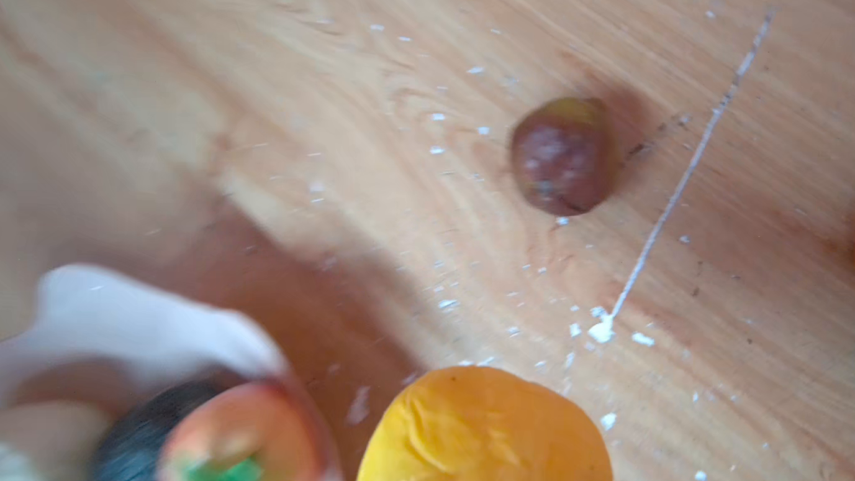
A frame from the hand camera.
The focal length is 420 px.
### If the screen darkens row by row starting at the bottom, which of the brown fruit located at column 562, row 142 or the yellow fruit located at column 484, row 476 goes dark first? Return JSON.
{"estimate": "the yellow fruit"}

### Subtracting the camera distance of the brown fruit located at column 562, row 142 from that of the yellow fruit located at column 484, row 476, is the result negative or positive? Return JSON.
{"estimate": "negative"}

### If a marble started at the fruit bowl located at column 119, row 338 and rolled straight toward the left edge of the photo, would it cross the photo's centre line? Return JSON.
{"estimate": "no"}

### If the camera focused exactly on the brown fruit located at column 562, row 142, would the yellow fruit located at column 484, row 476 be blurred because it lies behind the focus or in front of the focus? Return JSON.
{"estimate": "in front of the focus"}

